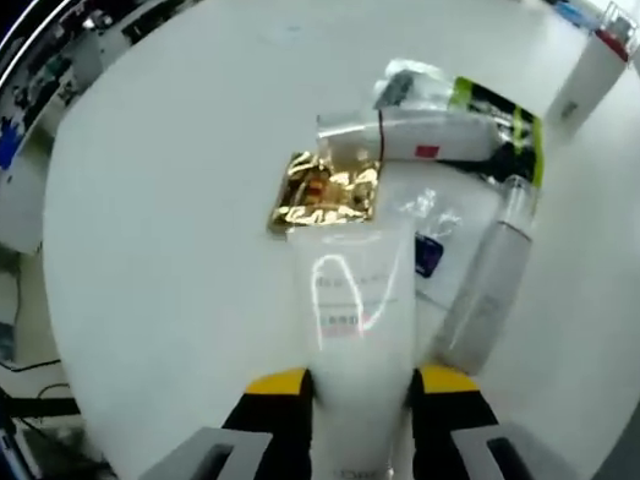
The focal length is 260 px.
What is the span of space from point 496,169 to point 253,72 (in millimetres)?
254

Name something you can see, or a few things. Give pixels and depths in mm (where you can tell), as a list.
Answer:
- gold foil sachet [329,189]: 168 mm
- green-and-black packet [506,118]: 172 mm
- white tube [354,326]: 96 mm
- clear sachet [432,230]
- red label [428,151]: 153 mm
- round white table [173,203]: 193 mm

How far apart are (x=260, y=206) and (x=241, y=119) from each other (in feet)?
0.316

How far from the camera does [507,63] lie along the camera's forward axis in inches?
8.13

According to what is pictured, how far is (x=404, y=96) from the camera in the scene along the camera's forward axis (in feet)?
0.617

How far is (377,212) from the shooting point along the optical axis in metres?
0.162

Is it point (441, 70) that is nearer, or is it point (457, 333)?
point (457, 333)

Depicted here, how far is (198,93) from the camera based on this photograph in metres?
0.242

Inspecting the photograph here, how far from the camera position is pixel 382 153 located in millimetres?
162

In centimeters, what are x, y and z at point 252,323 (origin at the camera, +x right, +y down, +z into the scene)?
(-4.2, 5.1, 15.2)

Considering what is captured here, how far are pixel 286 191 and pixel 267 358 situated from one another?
0.108 meters

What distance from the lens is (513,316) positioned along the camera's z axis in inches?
4.98

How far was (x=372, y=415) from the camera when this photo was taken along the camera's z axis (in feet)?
0.310

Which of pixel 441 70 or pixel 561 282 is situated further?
pixel 441 70

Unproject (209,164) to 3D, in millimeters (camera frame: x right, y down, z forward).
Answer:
(-93, -63, 199)

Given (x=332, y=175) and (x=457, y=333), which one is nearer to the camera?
(x=457, y=333)

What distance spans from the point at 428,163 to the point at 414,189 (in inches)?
0.98

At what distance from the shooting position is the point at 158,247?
7.15 inches
